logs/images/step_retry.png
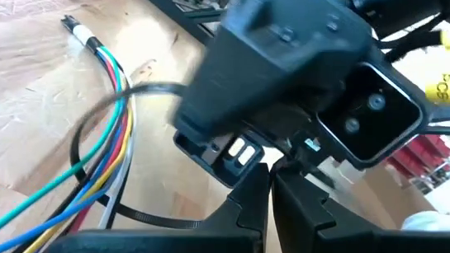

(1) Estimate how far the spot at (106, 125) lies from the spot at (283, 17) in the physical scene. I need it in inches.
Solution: 5.6 inches
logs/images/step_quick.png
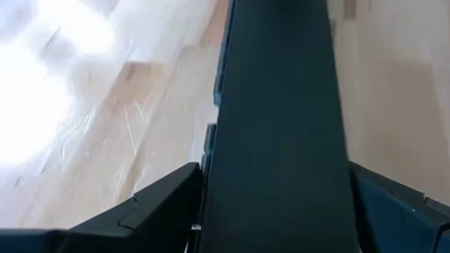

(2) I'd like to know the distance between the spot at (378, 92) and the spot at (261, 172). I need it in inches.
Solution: 4.6 inches
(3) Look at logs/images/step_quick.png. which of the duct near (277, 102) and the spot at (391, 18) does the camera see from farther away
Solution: The spot at (391, 18)
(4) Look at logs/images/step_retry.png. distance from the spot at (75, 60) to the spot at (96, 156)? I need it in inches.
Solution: 3.8 inches
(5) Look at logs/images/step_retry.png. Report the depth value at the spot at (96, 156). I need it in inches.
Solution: 6.3 inches
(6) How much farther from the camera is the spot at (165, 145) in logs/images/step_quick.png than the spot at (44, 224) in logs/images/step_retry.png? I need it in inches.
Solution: 2.4 inches
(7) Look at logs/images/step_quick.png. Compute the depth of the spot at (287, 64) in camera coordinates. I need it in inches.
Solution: 4.6 inches
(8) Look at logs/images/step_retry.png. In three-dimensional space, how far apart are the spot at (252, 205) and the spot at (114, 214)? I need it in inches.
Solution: 3.9 inches
